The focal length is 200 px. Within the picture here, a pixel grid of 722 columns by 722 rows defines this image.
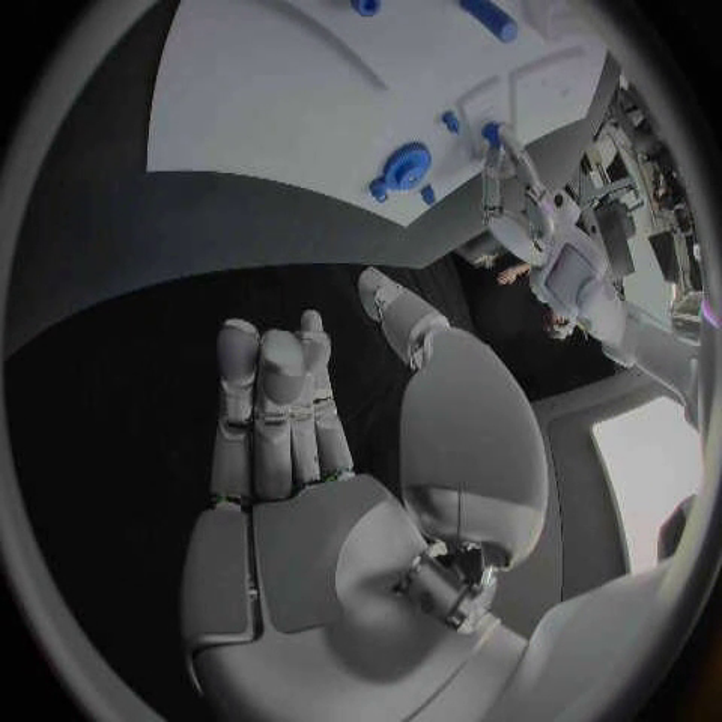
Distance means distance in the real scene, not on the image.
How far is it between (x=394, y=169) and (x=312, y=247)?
169 mm

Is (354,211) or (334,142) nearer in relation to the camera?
(334,142)

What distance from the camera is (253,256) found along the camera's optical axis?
0.25 meters

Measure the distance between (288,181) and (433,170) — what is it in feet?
0.65

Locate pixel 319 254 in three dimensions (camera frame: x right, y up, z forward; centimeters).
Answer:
(-6.4, 15.2, 34.6)

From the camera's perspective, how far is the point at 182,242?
0.15 metres

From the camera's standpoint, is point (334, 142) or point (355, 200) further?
point (355, 200)

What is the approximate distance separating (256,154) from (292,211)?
0.09 meters

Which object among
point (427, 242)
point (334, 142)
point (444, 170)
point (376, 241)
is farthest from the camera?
point (427, 242)

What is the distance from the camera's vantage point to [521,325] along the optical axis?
2069mm

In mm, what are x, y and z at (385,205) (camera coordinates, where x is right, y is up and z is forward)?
(47, 188, 273)

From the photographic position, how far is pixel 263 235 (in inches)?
8.75

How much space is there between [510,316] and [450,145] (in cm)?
273.1

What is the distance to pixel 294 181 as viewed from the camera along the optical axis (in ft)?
0.54

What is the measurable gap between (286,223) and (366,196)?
0.353 ft

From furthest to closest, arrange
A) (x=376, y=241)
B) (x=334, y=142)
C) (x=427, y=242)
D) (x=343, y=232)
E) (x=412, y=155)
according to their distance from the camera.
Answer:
(x=427, y=242) > (x=376, y=241) > (x=343, y=232) > (x=412, y=155) > (x=334, y=142)

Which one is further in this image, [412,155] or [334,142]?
[412,155]

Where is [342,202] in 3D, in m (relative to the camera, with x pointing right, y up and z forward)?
(-0.017, 0.164, 0.233)

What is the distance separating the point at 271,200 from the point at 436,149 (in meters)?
0.20

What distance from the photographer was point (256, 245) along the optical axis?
0.23 meters

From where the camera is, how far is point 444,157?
0.20 meters

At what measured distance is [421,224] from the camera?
399mm

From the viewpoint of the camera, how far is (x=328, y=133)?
13.0 centimetres
